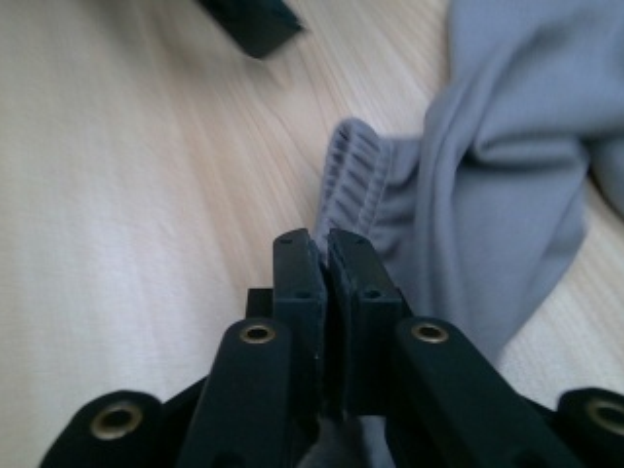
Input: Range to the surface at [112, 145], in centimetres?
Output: approximately 15.2cm
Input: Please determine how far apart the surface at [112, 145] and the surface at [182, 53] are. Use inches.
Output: approximately 2.0in
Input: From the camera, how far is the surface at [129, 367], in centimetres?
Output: approximately 12.0cm
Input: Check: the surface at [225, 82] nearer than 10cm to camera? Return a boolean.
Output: false
